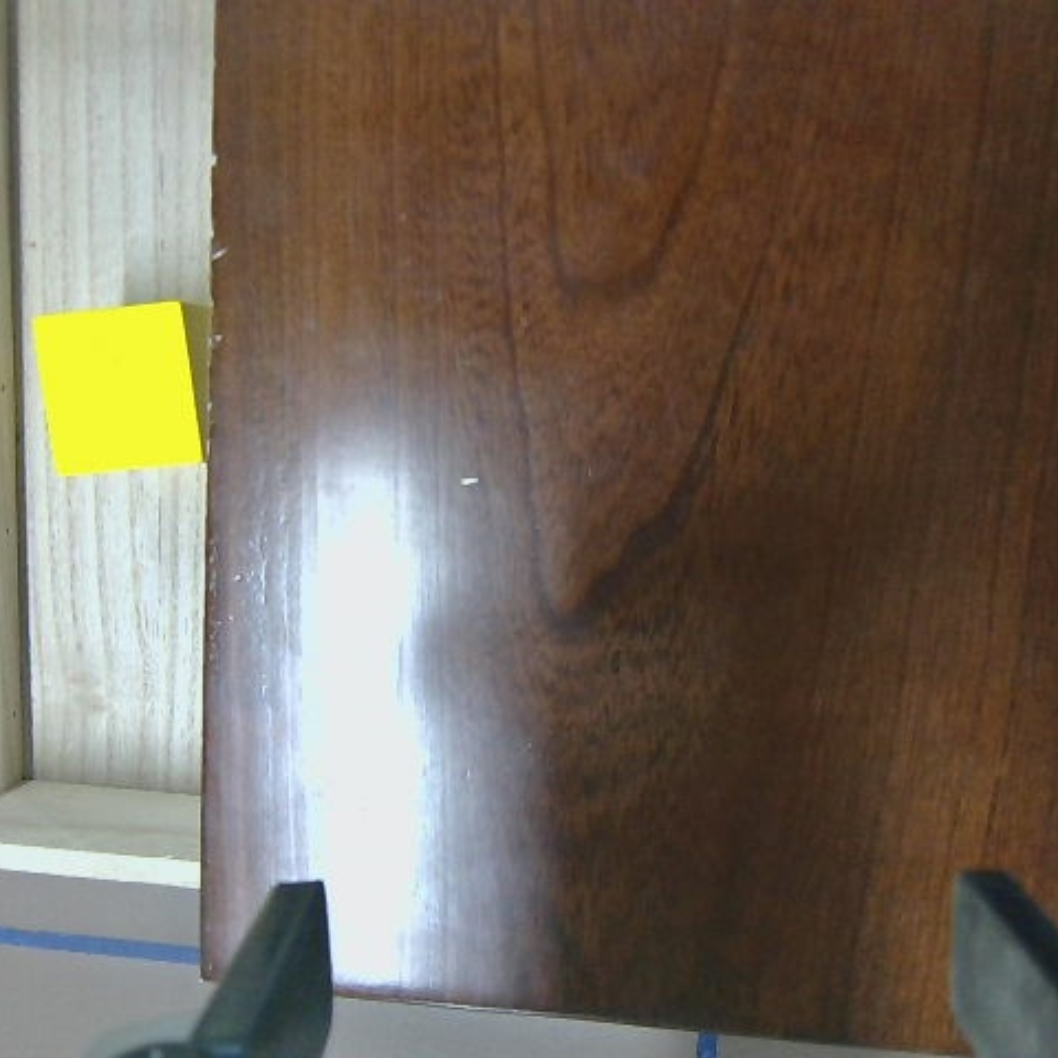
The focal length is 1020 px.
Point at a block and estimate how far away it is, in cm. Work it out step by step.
Position in the image: (120, 386)
Opposite edges: (120, 306), (135, 471)
Size in the image = √((135 - 120)² + (471 - 306)²) = 166 px
Physical size ≈ 5.1 cm
Depth = focal length · physical size / size in the image = 1020 · 5.1 / 166 = 31.3 cm
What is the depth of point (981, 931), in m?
0.13
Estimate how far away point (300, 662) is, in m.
0.28
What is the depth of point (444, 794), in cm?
28.7
